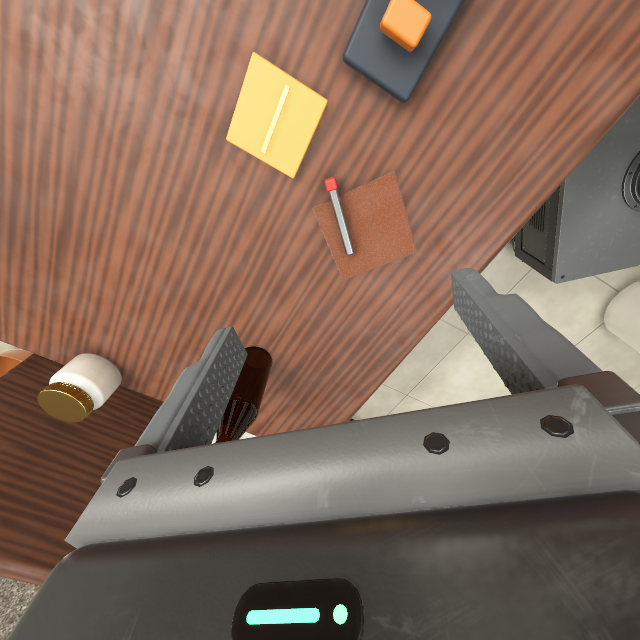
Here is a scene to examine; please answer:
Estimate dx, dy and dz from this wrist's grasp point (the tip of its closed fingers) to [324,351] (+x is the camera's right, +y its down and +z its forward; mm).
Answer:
(-2, 56, 365)

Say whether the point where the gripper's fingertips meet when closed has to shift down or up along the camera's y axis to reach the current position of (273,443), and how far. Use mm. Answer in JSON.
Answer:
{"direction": "down", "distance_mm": 30}

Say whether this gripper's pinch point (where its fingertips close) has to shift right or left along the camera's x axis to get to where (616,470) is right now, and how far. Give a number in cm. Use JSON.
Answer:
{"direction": "right", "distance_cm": 3.5}

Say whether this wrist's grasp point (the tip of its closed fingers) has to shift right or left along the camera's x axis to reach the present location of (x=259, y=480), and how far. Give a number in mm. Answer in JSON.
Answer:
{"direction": "left", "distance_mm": 22}

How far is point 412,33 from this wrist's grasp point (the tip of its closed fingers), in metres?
0.285

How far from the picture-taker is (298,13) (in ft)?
0.983

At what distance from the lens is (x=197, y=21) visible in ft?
1.006

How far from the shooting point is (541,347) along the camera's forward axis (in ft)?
0.279

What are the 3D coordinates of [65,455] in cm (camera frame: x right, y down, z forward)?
(-53.5, 28.5, 63.5)

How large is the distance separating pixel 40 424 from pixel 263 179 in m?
0.723

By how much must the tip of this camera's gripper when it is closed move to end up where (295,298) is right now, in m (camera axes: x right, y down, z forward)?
(-0.048, -0.032, 0.314)

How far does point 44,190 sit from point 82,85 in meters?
0.149

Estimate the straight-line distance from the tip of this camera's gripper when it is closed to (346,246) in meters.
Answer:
0.269

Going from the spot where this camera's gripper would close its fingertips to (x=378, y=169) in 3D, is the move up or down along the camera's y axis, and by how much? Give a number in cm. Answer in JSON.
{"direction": "up", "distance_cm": 18.2}

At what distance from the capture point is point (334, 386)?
56.1 centimetres

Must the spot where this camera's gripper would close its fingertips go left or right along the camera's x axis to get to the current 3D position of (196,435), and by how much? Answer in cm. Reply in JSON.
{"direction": "left", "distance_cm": 5.6}

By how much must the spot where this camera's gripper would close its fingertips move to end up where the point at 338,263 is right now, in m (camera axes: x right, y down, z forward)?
(0.017, -0.079, 0.275)

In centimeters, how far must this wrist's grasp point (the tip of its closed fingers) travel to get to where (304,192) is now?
28.5

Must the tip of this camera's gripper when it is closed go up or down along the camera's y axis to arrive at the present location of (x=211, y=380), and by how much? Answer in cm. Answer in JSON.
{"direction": "down", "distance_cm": 2.7}

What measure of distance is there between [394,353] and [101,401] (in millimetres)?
516
